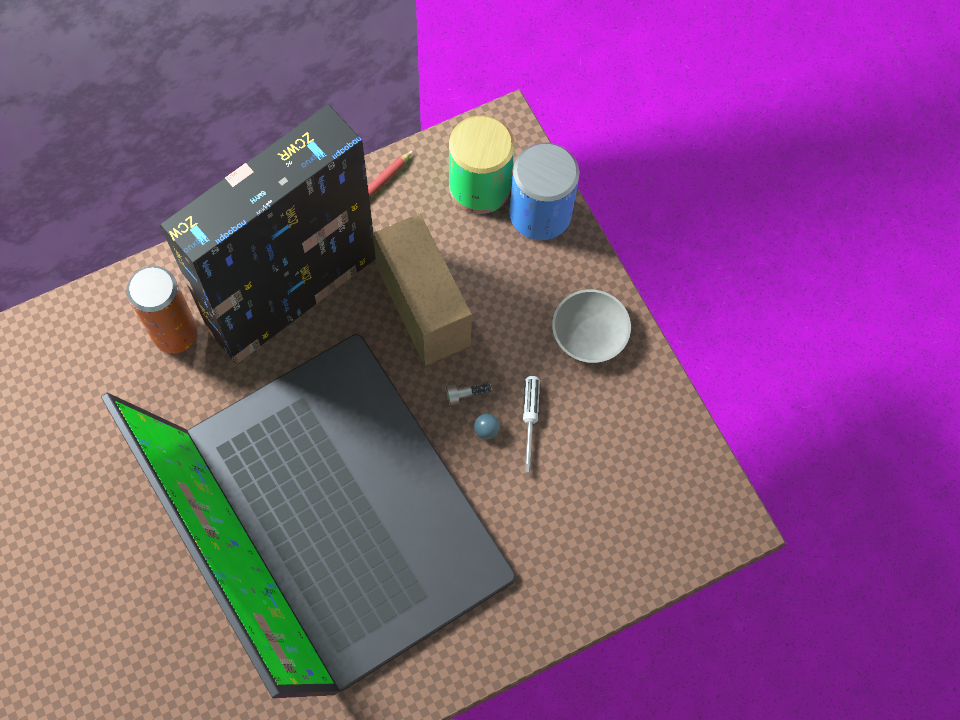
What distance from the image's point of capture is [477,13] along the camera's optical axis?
2.710 metres

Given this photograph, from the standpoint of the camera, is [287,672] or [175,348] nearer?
[287,672]

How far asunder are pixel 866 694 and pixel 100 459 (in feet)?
4.543

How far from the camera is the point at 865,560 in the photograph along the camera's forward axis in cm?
234.6

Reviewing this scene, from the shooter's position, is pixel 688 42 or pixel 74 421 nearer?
pixel 74 421

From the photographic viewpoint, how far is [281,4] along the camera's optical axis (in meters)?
1.862

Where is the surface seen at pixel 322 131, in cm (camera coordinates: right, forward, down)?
(-15.4, 133.2, -22.4)

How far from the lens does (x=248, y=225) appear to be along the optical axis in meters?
1.302

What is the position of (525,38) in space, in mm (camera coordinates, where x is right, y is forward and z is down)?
(90, 2692, -636)

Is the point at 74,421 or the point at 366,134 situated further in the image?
the point at 366,134

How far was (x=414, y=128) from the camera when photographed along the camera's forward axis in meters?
2.349

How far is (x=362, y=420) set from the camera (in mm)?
1514

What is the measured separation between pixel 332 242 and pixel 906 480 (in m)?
1.343

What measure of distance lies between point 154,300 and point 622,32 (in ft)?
5.042

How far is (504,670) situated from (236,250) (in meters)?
0.520

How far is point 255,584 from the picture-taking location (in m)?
1.366

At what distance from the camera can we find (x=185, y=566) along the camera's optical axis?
4.808ft
